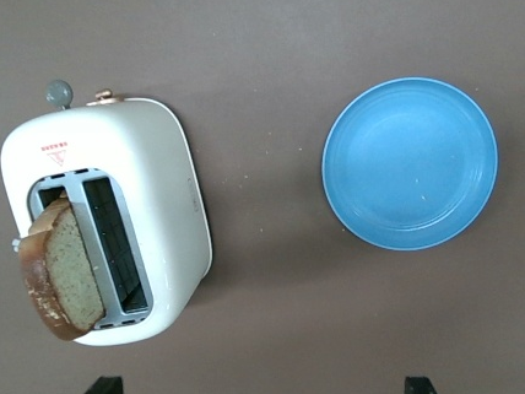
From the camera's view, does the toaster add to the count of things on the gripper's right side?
No.
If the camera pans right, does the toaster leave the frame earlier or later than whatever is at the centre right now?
Earlier.
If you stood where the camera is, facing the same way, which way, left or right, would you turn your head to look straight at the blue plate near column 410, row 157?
Right.
